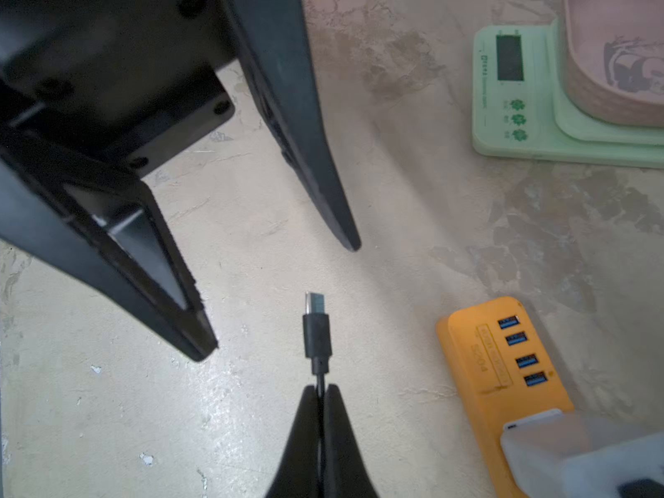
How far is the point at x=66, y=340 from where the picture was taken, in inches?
9.3
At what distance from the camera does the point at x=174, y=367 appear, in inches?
8.7
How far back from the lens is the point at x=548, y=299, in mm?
211
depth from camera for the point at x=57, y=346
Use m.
0.234
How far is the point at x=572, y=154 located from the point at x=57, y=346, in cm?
45.5
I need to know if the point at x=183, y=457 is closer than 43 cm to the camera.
yes
